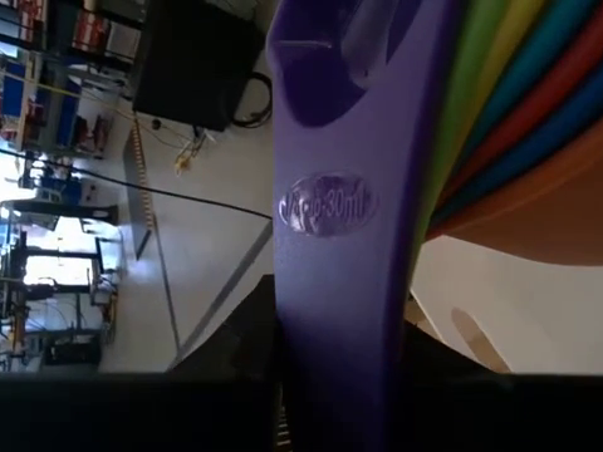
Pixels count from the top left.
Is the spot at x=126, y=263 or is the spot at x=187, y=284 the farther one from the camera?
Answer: The spot at x=126, y=263
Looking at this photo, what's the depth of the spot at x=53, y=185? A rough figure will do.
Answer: 450 cm
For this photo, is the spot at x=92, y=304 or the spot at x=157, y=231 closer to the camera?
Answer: The spot at x=157, y=231
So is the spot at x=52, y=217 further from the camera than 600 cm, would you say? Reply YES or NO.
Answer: NO
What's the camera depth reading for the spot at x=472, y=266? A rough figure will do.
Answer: 23 cm
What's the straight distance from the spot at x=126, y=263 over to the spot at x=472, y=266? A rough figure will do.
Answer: 404 cm
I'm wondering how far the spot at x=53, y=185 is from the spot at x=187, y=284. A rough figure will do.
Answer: 292 cm
